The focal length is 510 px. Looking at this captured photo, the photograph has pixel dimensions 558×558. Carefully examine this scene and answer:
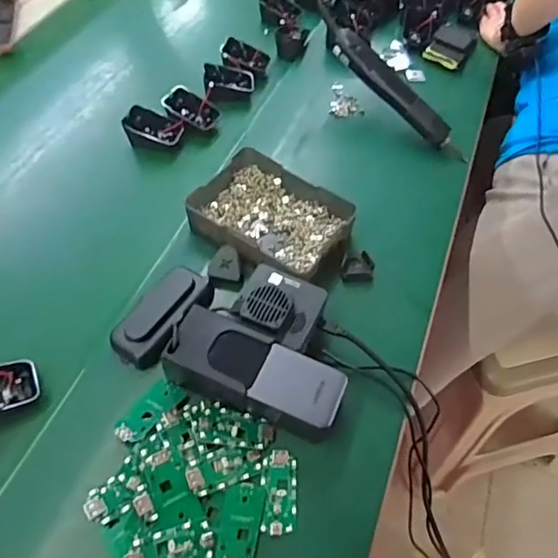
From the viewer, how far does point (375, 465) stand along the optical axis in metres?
0.46

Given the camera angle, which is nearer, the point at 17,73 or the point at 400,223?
the point at 400,223

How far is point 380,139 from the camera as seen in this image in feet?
2.28

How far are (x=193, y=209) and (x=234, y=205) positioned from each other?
63mm

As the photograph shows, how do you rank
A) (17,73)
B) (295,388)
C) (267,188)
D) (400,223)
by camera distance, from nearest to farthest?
(295,388)
(267,188)
(400,223)
(17,73)

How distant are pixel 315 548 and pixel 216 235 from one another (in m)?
0.32

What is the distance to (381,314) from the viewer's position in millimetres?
555

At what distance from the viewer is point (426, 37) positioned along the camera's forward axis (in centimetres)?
78.2

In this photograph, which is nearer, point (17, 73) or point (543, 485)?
point (17, 73)

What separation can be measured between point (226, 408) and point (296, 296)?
0.12 m

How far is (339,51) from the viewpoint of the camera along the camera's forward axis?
0.67 m

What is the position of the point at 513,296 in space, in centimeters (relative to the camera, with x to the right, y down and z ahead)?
(31.7, 2.4, 66.6)

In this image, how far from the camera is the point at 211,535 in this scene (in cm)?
42.5

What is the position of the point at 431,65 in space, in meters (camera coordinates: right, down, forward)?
(0.243, -0.341, 0.779)

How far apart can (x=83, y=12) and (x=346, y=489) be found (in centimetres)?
86.3

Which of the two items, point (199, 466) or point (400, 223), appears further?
point (400, 223)

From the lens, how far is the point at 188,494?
0.44 metres

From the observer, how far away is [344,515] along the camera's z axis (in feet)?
1.44

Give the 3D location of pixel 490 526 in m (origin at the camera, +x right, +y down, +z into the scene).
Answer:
(0.462, 0.537, 1.109)

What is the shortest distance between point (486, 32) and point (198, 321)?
70.9 cm

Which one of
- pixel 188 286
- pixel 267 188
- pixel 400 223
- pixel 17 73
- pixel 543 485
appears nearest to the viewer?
pixel 188 286

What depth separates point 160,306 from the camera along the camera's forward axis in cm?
51.6

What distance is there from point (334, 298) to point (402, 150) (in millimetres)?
262
